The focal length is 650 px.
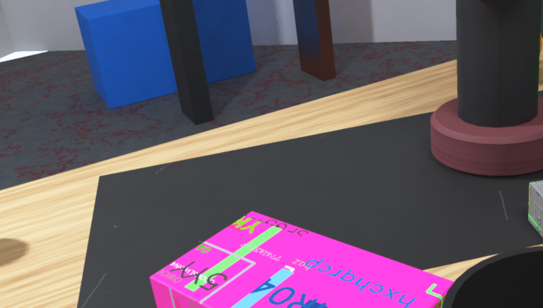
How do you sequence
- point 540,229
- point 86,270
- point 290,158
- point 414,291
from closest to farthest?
1. point 414,291
2. point 540,229
3. point 86,270
4. point 290,158

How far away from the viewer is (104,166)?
0.637 m

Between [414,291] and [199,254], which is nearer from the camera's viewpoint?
[414,291]

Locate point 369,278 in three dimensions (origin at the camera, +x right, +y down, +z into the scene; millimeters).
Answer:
(44, 55, 290)

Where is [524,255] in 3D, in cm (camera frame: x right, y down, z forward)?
(9.2, 3.7, 23.5)

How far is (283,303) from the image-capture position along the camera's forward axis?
0.282 m

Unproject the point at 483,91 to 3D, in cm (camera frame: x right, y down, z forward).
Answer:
(16.5, -4.9, 50.5)

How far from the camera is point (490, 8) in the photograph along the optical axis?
0.475 metres

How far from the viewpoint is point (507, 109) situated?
1.656 ft

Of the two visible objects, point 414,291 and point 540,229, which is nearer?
point 414,291

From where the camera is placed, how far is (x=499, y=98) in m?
0.501

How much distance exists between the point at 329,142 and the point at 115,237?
221 mm

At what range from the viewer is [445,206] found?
1.581 feet

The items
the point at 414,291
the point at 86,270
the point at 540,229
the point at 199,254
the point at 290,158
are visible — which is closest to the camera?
the point at 414,291

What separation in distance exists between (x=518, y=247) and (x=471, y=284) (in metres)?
0.215

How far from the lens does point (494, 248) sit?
0.425 m

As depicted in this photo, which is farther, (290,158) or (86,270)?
(290,158)

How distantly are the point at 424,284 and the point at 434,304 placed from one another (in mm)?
13

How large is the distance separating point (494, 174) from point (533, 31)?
0.111 m

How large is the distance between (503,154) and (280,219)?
17.8 centimetres

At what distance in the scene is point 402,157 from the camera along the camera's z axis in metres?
0.566

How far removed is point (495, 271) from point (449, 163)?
0.303m

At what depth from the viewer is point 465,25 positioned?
49.5cm
